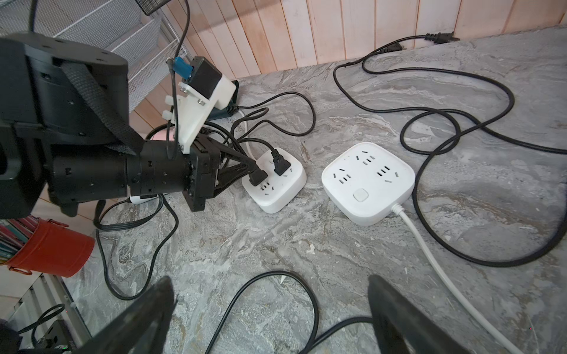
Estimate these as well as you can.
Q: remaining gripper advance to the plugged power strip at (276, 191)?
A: 216 mm
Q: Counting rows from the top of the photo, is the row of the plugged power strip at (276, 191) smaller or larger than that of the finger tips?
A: smaller
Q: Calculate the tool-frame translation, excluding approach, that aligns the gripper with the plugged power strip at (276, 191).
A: right 5 mm, down 79 mm
